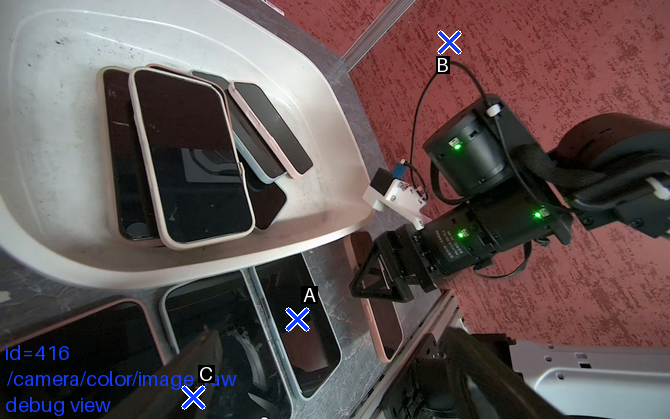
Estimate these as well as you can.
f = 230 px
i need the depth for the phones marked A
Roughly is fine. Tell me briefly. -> That's 266 mm.
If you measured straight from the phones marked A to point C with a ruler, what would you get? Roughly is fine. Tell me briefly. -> Somewhere around 193 mm.
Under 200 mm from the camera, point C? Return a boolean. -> True
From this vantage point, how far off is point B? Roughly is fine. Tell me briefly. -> It's about 605 mm away.
